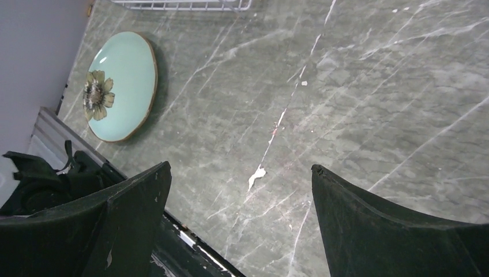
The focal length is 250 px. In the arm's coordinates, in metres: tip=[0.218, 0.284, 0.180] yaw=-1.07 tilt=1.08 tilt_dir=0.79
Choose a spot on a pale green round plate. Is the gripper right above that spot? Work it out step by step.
Pale green round plate: at (123, 67)
Going straight down, the gripper lands at: (313, 170)
Offset right in the image: about -0.339 m
Offset up in the image: about 0.190 m
Image right, in the arm's axes = (cos(yaw), sin(yaw)) = (cos(-1.07), sin(-1.07)) = (0.480, -0.877)
Image up, in the arm's axes = (-sin(yaw), cos(yaw)) = (0.877, 0.480)
Move = offset right * image right + offset up * image up = -0.339 * (0.480, -0.877) + 0.190 * (0.877, 0.480) = (0.004, 0.389) m
Goal = tip + move = (0.218, 0.284) + (0.004, 0.389) = (0.222, 0.673) m
Length of the move = sqrt(0.004^2 + 0.389^2) = 0.389 m
Lined up (within 0.02 m)? 0.389 >= 0.02, so no
